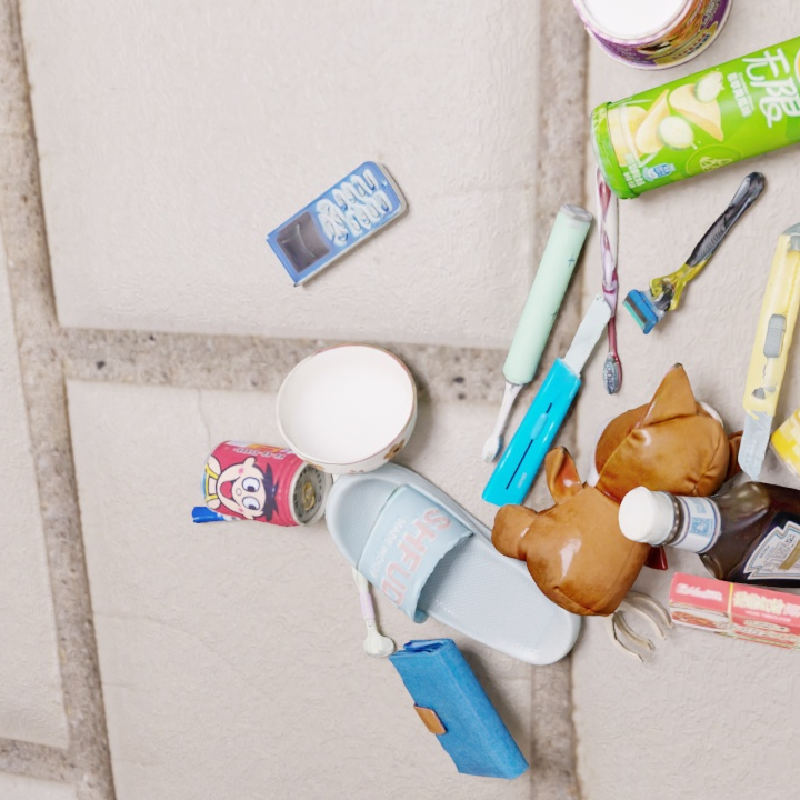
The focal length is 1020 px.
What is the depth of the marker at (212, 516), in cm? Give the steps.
Edge pixels: (190, 514), (322, 516)
Real size across the view ≈ 12.0 cm
Size in pixels = √((322 − 190)² + (516 − 514)²) = 132 px
Depth = focal length × real size / size in pixels = 1020 × 12.0 / 132 = 92.7 cm
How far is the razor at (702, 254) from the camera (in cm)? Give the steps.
Edge pixels: (633, 316), (766, 183)
Real size across the view ≈ 14.1 cm
Size in pixels = √((766 − 633)² + (316 − 183)²) = 188 px
Depth = focal length × real size / size in pixels = 1020 × 14.1 / 188 = 76.5 cm
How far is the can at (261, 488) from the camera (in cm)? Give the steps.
Edge pixels: (202, 480), (330, 485)
Real size across the view ≈ 11.1 cm
Size in pixels = √((330 − 202)² + (485 − 480)²) = 128 px
Depth = focal length × real size / size in pixels = 1020 × 11.1 / 128 = 88.5 cm
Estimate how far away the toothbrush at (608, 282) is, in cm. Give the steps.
Edge pixels: (605, 179), (612, 395)
Real size across the view ≈ 16.7 cm
Size in pixels = √((612 − 605)² + (395 − 179)²) = 216 px
Depth = focal length × real size / size in pixels = 1020 × 16.7 / 216 = 78.9 cm
